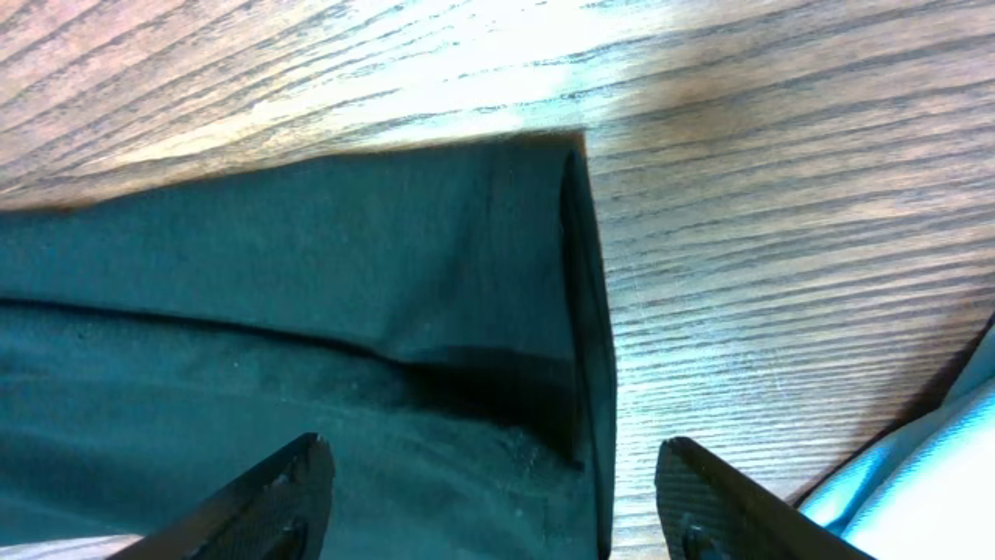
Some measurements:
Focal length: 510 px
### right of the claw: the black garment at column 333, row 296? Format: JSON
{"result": false}

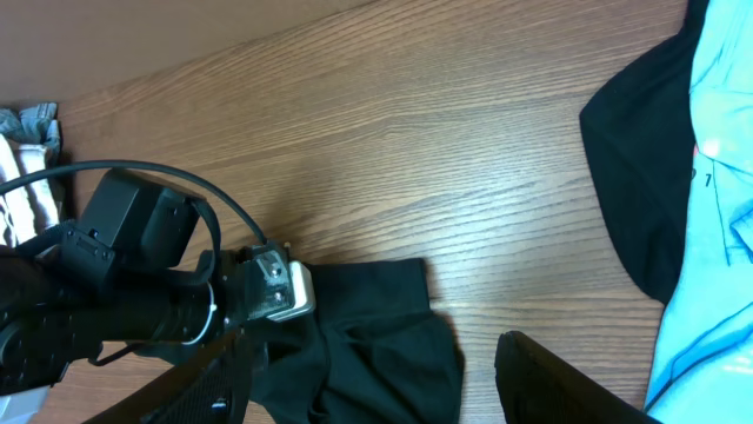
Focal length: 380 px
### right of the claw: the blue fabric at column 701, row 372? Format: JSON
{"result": true}

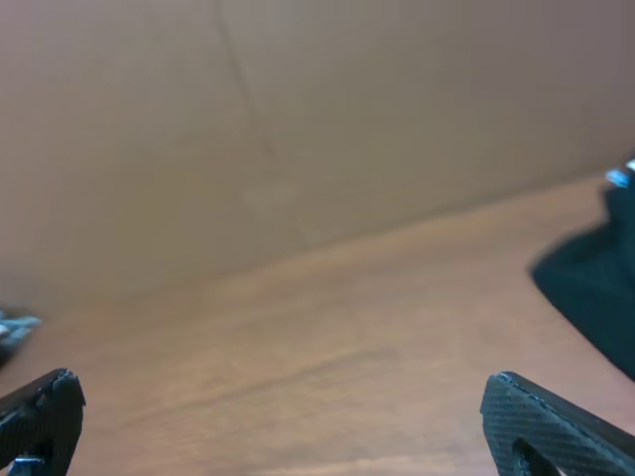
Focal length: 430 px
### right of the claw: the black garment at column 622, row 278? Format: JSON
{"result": true}

